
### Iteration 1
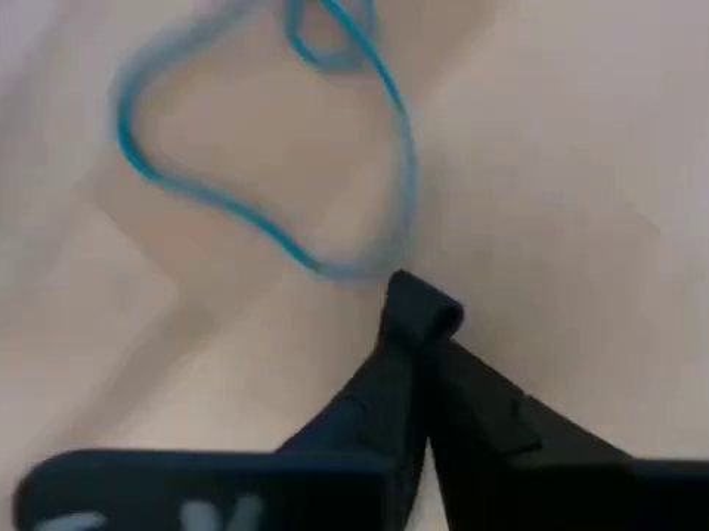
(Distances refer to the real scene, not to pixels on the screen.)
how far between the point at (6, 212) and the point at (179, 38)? about 0.060 m
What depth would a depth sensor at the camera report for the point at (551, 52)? about 0.099 m
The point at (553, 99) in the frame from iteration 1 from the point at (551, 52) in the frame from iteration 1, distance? about 0.010 m
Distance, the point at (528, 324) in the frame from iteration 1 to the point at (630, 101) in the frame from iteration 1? about 0.051 m

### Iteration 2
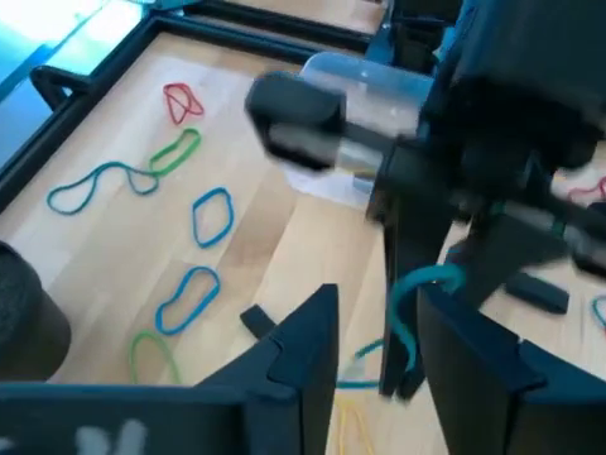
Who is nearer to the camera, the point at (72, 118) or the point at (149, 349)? the point at (149, 349)
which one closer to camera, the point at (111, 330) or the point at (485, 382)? the point at (485, 382)
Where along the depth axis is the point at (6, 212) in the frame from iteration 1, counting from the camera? about 0.117 m

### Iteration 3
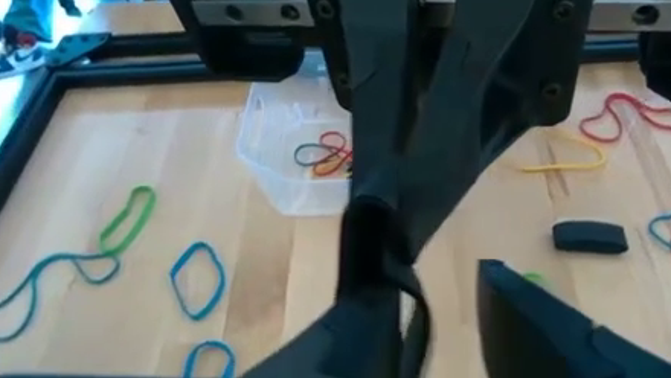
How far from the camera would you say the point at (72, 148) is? about 0.545 m
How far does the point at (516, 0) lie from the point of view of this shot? about 0.106 m
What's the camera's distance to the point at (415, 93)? about 0.119 m
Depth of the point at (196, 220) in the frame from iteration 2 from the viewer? about 0.435 m

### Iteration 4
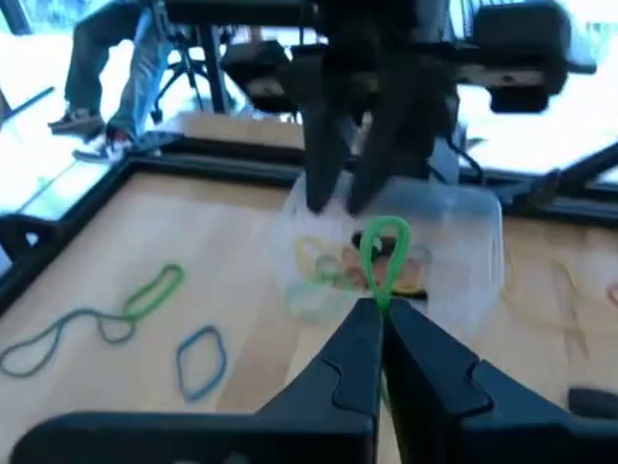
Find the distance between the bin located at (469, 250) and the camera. about 0.486 m
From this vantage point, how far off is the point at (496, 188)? about 0.540 m
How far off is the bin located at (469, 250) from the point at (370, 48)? about 0.304 m
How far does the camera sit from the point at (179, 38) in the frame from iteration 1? about 0.108 m
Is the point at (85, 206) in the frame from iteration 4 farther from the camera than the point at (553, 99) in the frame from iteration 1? yep
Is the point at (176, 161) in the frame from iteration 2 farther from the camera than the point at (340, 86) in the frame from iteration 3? yep
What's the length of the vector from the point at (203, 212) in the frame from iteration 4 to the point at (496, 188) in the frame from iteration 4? about 0.353 m
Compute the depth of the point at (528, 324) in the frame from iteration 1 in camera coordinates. about 0.105 m
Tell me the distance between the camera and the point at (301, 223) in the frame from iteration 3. about 0.451 m
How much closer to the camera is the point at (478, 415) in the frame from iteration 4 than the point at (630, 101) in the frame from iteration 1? 0.042 m
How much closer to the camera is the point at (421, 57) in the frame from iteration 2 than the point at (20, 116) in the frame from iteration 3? 0.079 m
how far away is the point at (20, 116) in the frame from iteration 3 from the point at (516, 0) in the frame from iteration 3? about 0.590 m
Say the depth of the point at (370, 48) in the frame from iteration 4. about 0.243 m
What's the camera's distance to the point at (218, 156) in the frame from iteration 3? about 0.514 m
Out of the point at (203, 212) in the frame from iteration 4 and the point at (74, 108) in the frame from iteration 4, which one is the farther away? the point at (74, 108) in the frame from iteration 4
